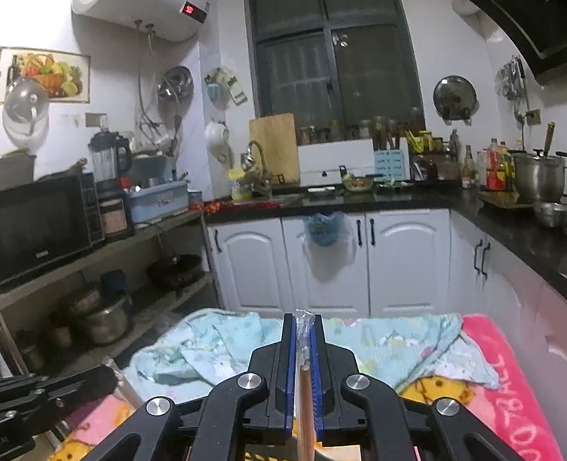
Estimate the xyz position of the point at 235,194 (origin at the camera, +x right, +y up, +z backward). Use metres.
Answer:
(-0.334, 0.252, -1.989)

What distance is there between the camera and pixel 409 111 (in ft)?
5.525

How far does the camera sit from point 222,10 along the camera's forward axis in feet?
5.881

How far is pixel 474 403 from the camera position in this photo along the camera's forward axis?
32.4 cm

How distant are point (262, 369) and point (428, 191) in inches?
63.13

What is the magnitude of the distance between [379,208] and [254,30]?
1720 millimetres

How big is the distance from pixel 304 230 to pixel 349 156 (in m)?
0.689

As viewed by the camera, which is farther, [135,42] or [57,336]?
[135,42]

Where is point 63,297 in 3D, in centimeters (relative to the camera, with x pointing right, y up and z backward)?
(-99.7, -27.4, -101.2)

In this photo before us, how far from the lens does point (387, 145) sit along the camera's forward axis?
172.7 centimetres

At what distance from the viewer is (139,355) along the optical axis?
22.18 inches

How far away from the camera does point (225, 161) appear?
1994 mm

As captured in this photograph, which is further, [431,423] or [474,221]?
[474,221]

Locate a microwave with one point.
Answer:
(38, 225)

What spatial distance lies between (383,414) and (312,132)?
1977mm

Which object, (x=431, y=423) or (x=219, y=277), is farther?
(x=219, y=277)

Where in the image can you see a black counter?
(566, 249)

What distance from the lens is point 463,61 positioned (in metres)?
1.400

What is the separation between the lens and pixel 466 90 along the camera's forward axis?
140.6 cm
